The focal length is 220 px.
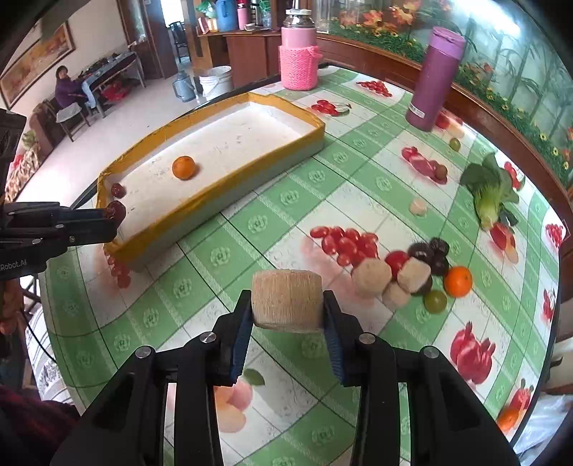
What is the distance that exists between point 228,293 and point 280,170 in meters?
0.149

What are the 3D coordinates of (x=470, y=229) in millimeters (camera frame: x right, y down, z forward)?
(258, -14, 226)

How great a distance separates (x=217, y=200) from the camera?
8.41 inches

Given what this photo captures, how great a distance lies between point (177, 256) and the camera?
0.703 feet

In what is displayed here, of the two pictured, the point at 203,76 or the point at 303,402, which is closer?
the point at 303,402

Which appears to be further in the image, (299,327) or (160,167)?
(160,167)

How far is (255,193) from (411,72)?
1.115 metres

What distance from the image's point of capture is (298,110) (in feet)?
0.875

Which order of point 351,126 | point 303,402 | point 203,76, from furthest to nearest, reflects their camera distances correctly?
point 203,76
point 351,126
point 303,402

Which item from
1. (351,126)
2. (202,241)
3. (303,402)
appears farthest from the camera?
(351,126)

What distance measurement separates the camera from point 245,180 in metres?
0.221

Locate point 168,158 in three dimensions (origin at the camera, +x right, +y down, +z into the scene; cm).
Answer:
(-17.8, -12.4, 28.9)

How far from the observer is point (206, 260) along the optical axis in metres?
0.213

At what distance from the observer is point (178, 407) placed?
4.3cm

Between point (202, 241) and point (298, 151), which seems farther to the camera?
point (298, 151)

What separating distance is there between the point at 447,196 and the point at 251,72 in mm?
1554

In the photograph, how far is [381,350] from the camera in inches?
2.67

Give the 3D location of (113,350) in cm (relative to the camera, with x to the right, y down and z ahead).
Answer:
(-18.5, 12.0, 16.1)

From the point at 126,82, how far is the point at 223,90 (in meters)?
2.873

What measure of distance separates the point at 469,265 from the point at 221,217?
0.308 m

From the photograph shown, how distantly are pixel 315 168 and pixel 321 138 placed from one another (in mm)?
40

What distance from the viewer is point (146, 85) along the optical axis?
241.8 centimetres

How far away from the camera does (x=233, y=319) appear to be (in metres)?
0.090
